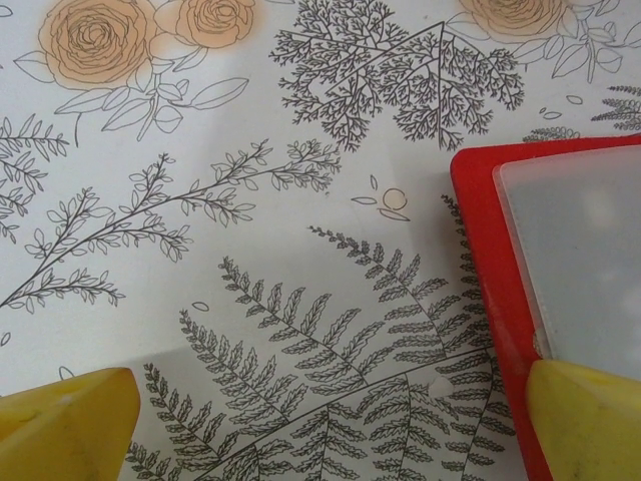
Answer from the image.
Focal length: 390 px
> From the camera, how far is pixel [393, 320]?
11.7 cm.
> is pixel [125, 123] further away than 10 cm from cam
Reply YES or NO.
YES
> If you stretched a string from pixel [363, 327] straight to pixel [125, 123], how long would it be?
About 10.1 cm, straight-line.
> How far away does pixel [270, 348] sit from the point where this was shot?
I'd say 11.5 cm.
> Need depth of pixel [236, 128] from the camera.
Roughly 12.8 cm from the viewpoint.
